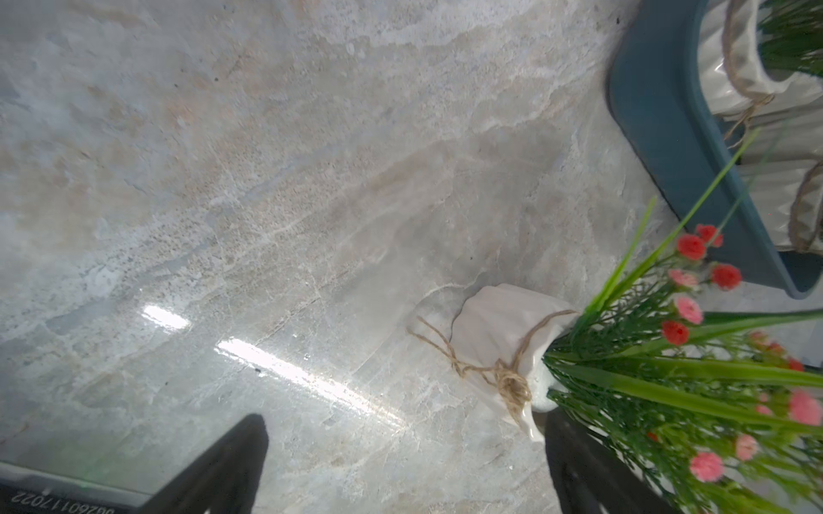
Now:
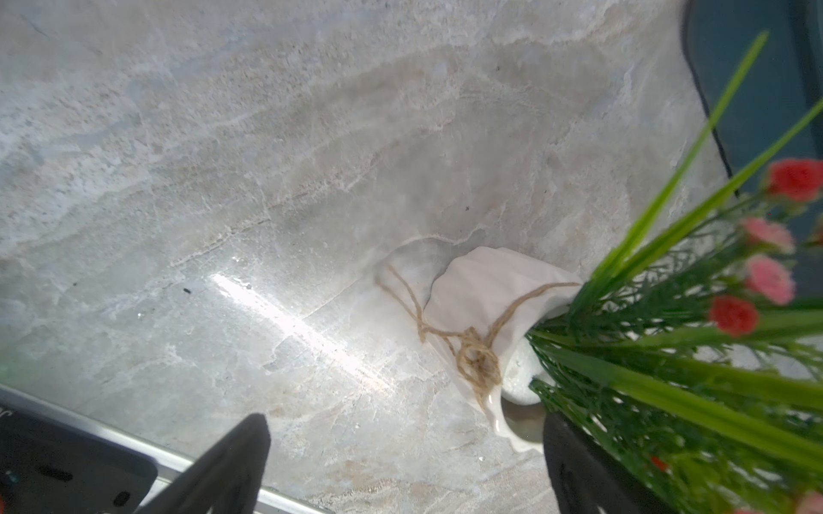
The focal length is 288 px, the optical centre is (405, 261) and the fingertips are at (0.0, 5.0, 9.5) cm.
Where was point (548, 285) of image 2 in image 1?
[549, 315]
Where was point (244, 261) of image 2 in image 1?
[302, 336]
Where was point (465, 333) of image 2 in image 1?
[496, 365]
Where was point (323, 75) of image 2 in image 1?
[352, 180]
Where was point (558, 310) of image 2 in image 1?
[560, 334]
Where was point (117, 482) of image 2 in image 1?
out of view
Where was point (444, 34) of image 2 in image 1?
[437, 133]
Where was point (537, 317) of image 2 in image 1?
[548, 343]
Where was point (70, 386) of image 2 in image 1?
[162, 475]
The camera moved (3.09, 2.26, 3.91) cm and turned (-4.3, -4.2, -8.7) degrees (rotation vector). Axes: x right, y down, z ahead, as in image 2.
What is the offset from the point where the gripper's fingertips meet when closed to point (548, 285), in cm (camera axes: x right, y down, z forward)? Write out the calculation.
In image 1: (549, 315)
Lens distortion: small
Without the rotation = (549, 315) rotated by (4.3, 4.2, 8.7) degrees = (565, 318)
Disparity in y = 318 - 285 = 33 px
Pixels from centre = 318 - 261 = 57 px
Depth = (focal length * move down - pixels from centre * move ahead) / disparity = (288 * 2.26 - 57 * 3.91) / 33 = (650.88 - 222.87) / 33 = 428.01 / 33 = 13.0 cm
Right of the camera = (x - centre x) * depth / focal length = (548 - 405) * 13.0 / 288 = 6.5 cm
Down from the camera = (y - centre y) * depth / focal length = (285 - 261) * 13.0 / 288 = 1.1 cm
Offset = (right, down, depth) - fingertips = (6.5, 1.1, 13.0) - (0.0, 5.0, 9.5) = (6.5, -3.9, 3.5) cm
Between the fingers? no
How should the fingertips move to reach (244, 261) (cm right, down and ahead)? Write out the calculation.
In image 1: (302, 336)
Lens distortion: small
Without the rotation = (302, 336) rotated by (4.3, 4.2, 8.7) degrees = (318, 298)
Disparity in x = 318 - 244 = 74 px
Pixels from centre = 318 - 405 = -87 px
Depth = (focal length * move right - pixels from centre * move ahead) / disparity = (288 * 3.09 - (-87) * 3.91) / 74 = (889.92 - (-340.17)) / 74 = 1230.09 / 74 = 16.6 cm
Right of the camera = (x - centre x) * depth / focal length = (244 - 405) * 16.6 / 288 = -9.3 cm
Down from the camera = (y - centre y) * depth / focal length = (261 - 261) * 16.6 / 288 = 0.0 cm
Offset = (right, down, depth) - fingertips = (-9.3, 0.0, 16.6) - (0.0, 5.0, 9.5) = (-9.3, -5.0, 7.1) cm
Between the fingers? no
